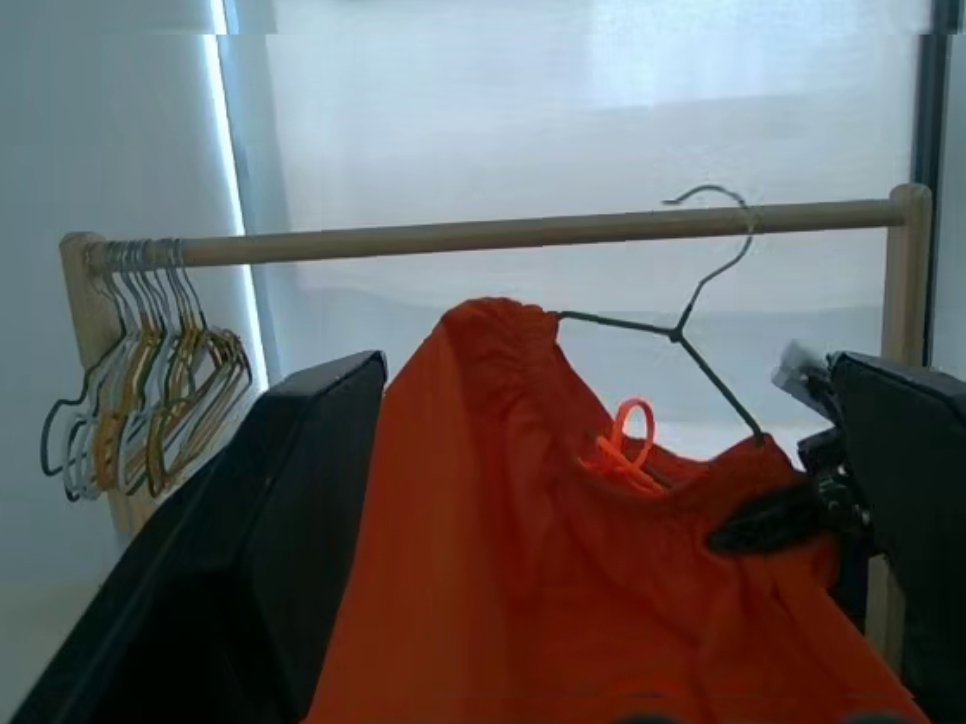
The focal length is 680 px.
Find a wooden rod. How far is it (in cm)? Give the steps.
Pixel: (571, 230)
Opposite edges: (184, 253), (905, 211)
Span in the image = √((905 − 184)² + (253 − 211)²) = 722 px
True span ≈ 64.8 cm
Distance from the camera = focal length × true span / span in the image = 680 × 64.8 / 722 = 61.0 cm
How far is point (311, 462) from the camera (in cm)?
7.4
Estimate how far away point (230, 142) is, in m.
0.946
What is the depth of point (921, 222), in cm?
57.2
